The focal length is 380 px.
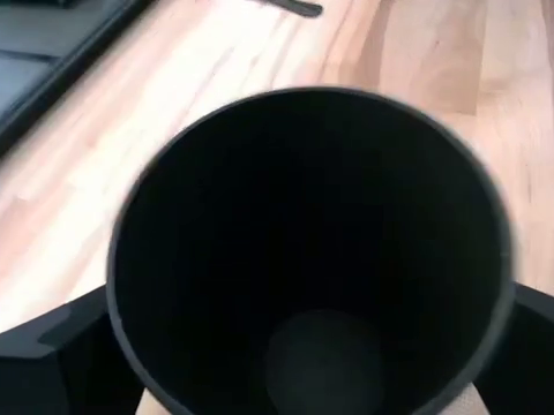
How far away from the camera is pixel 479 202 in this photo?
0.08 meters

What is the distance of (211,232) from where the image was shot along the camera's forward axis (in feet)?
0.37

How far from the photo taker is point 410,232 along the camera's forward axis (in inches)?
4.27

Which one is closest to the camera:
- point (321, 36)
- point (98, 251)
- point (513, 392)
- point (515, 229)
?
point (513, 392)

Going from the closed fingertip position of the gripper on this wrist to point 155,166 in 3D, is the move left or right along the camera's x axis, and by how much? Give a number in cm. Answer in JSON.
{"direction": "left", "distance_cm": 3.8}

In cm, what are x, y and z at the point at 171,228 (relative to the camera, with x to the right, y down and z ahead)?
(-2.8, 0.6, 9.8)

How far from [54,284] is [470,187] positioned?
23.9 centimetres

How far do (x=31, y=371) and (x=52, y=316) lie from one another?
1.9 centimetres

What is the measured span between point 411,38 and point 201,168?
29.2cm

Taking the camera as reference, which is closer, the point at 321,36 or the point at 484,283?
the point at 484,283

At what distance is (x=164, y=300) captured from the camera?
95 millimetres

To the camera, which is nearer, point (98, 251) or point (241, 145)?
point (241, 145)

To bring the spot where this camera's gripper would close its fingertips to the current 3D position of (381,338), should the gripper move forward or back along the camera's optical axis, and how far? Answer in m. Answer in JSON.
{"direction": "forward", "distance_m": 0.049}

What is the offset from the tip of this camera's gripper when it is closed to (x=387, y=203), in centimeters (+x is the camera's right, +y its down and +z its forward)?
(2.4, -2.1, 0.0)

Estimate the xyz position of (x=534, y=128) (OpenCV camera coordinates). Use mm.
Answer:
(170, -52, 247)

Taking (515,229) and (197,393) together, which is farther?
(515,229)

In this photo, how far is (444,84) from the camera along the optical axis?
28.4cm

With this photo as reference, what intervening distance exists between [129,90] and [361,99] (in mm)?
301

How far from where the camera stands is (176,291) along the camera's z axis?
102mm

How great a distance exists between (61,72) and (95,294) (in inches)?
13.69

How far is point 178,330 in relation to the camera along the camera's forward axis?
0.10 metres

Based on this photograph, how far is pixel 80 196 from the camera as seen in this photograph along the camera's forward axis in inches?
10.62

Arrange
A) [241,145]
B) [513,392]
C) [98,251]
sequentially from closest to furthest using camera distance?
[513,392], [241,145], [98,251]

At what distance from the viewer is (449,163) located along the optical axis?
84 millimetres

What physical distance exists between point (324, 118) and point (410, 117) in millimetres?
22

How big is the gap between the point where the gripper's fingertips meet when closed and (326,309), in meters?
0.07

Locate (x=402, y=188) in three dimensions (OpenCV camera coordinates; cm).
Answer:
(3.4, -0.5, 10.1)
